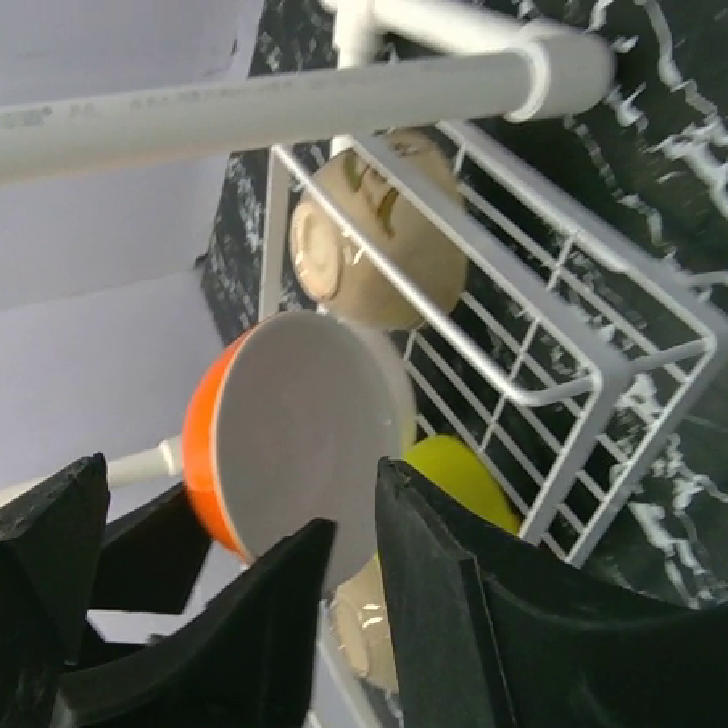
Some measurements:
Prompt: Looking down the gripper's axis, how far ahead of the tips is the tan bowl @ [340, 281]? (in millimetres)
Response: Roughly 210 mm

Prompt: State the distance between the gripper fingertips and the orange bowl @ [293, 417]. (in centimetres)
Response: Roughly 12.8 cm

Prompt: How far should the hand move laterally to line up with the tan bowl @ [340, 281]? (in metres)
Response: Right 0.047 m

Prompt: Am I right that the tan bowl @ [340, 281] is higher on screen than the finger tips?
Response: Yes

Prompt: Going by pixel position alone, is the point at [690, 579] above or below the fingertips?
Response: Below

